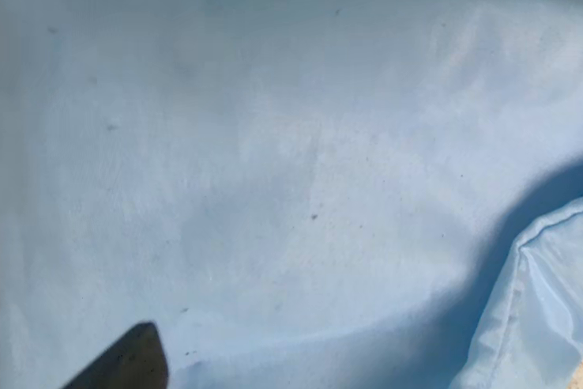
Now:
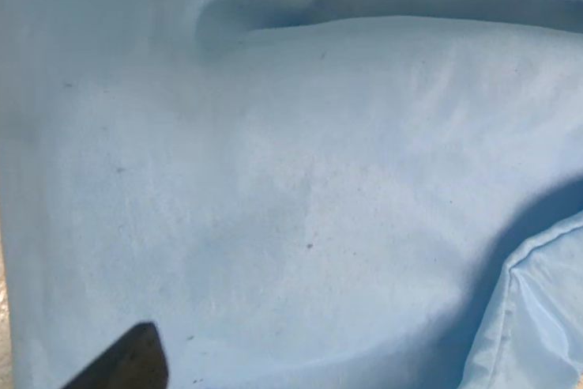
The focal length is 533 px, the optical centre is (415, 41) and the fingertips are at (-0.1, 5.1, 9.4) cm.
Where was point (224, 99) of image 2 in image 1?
[227, 56]
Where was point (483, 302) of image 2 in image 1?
[490, 281]
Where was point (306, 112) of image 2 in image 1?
[314, 74]
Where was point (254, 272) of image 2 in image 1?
[254, 242]
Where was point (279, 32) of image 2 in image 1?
out of view
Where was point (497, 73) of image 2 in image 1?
[521, 42]
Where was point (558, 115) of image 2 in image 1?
[581, 90]
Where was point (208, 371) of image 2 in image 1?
[202, 343]
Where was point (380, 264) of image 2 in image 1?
[386, 238]
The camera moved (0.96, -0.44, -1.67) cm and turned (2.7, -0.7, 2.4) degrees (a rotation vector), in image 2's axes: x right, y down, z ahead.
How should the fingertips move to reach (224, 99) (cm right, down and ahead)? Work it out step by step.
Match in image 1: (227, 56)
Lens distortion: small, but non-square pixels can throw off triangulation
Estimated depth ≈ 18.8 cm
Right of the camera ≈ -6.7 cm
Down from the camera ≈ 1.9 cm
Offset = (right, down, depth) − fingertips = (-6.7, 1.9, 18.8) − (-0.1, 5.1, 9.4) = (-6.6, -3.2, 9.4) cm
Between the fingers? no
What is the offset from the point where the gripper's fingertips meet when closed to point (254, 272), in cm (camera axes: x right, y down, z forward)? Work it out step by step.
Match in image 1: (254, 242)
Lens distortion: small
Corrected for the turn = (254, 242) rotated by (-2.7, 0.7, -2.4) degrees = (267, 277)
Disparity in x = 267 − 254 = 13 px
Pixels from centre = 267 − 415 = -148 px
Depth = (focal length × move right − pixels from centre × move ahead) ÷ disparity = (533 × 0.96 − (-148) × (-1.67)) ÷ 13 = (511.68 − 247.16) ÷ 13 = 264.52 ÷ 13 = 20.3 cm
Right of the camera ≈ -6.1 cm
Down from the camera ≈ 8.2 cm
Offset = (right, down, depth) − fingertips = (-6.1, 8.2, 20.3) − (-0.1, 5.1, 9.4) = (-6.0, 3.1, 10.9) cm
Between the fingers? no
